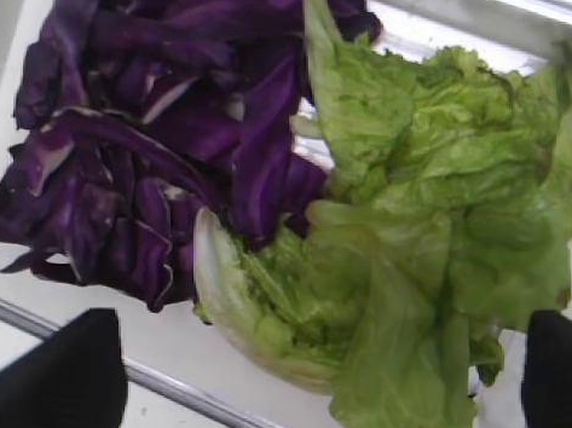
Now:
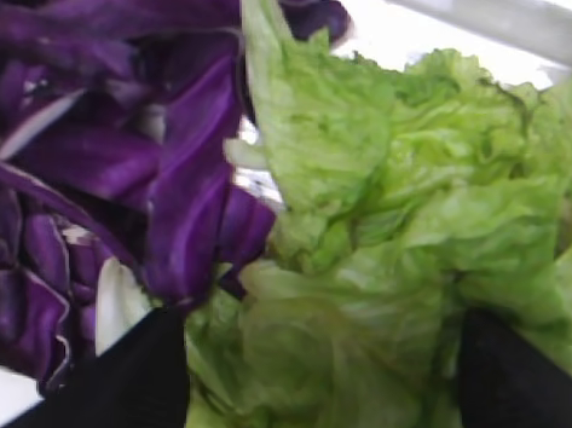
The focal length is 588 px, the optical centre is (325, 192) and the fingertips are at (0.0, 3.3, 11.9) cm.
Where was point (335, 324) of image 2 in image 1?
[373, 244]
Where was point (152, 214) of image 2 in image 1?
[235, 173]
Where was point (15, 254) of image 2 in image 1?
[129, 207]
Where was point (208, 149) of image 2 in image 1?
[277, 123]
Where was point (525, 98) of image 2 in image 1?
[512, 82]
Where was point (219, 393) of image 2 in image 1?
[284, 307]
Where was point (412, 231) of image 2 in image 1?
[428, 168]
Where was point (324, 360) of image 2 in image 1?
[365, 270]
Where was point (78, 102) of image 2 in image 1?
[191, 86]
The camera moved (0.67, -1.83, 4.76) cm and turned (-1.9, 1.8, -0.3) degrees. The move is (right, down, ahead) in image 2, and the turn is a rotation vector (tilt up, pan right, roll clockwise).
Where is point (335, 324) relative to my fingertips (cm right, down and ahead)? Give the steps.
Same point in image 1: (373, 244)
Lens distortion: small
With the camera's turn undone = (373, 244) rotated by (1.9, -1.8, 0.3) degrees = (354, 225)
Disparity in y = 225 - 324 = -99 px
Pixels from centre = 225 - 192 = 33 px
Depth = (focal length * move down - pixels from centre * move ahead) / disparity = (588 * (-1.83) - 33 * 4.76) / (-99) = (-1076.04 - 157.08) / (-99) = -1233.12 / (-99) = 12.5 cm
Right of the camera = (x - centre x) * depth / focal length = (335 - 325) * 12.5 / 588 = 0.2 cm
Down from the camera = (y - centre y) * depth / focal length = (324 - 192) * 12.5 / 588 = 2.8 cm
From the fingertips = (right, down, depth) - fingertips = (0.2, 2.8, 12.5) - (0.0, 3.3, 11.9) = (0.2, -0.5, 0.6) cm
Would closing now pinch that exact spot? maybe
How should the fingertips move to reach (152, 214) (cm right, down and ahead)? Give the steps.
Same point in image 1: (235, 173)
Lens distortion: small
With the camera's turn undone = (235, 173) rotated by (1.9, -1.8, 0.3) degrees = (216, 153)
Disparity in x = 216 - 152 = 64 px
Pixels from centre = 216 - 325 = -109 px
Depth = (focal length * move right - pixels from centre * move ahead) / disparity = (588 * 0.67 - (-109) * 4.76) / 64 = (393.96 - (-518.84)) / 64 = 912.8 / 64 = 14.3 cm
Right of the camera = (x - centre x) * depth / focal length = (152 - 325) * 14.3 / 588 = -4.2 cm
Down from the camera = (y - centre y) * depth / focal length = (214 - 192) * 14.3 / 588 = 0.5 cm
From the fingertips = (right, down, depth) - fingertips = (-4.2, 0.5, 14.3) - (0.0, 3.3, 11.9) = (-4.2, -2.8, 2.4) cm
Would closing now pinch that exact spot? no
